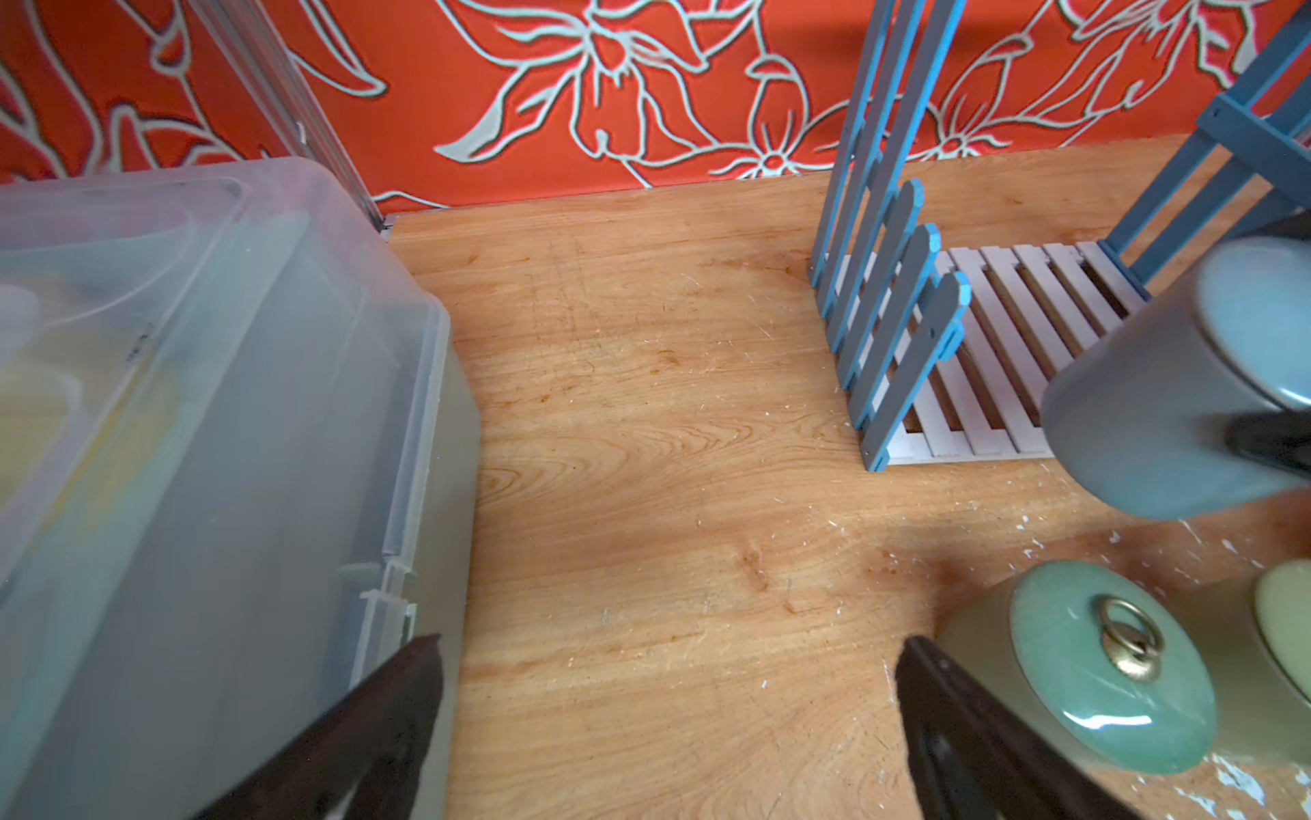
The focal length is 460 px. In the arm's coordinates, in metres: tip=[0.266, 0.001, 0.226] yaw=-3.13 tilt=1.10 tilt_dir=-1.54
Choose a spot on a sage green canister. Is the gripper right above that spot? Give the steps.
Sage green canister: at (1072, 644)
Going straight down, the gripper lands at: (673, 721)
Gap right in the image ≈ 0.176 m
Gap up in the image ≈ 0.021 m
Image right, in the arm's axes = (cos(yaw), sin(yaw)) = (cos(-3.13), sin(-3.13)) = (-1.000, -0.012)
Image up, in the arm's axes = (-sin(yaw), cos(yaw)) = (0.012, -1.000)
Move = gap right · image right + gap up · image up = 0.176 · (-1.000, -0.012) + 0.021 · (0.012, -1.000) = (-0.176, -0.023) m
Goal = tip + move = (0.266, 0.001) + (-0.176, -0.023) = (0.090, -0.022) m
Distance to move = √((-0.176)² + (-0.023)²) = 0.177 m
Lined up (within 0.02 m)? 0.177 ≥ 0.02, so no
